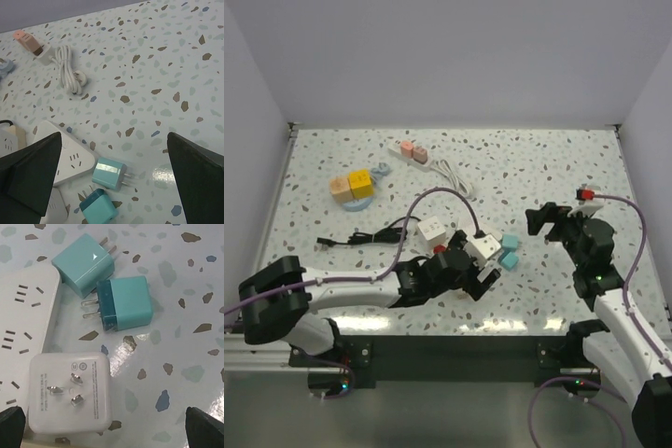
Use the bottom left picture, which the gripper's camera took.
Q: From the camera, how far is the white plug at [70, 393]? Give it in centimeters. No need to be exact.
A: 19 cm
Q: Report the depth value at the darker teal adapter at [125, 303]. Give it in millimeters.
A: 239 mm
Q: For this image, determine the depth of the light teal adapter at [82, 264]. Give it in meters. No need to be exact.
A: 0.25 m
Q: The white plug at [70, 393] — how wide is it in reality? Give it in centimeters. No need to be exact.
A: 5 cm
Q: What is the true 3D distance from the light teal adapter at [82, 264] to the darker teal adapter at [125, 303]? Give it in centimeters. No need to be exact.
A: 5 cm
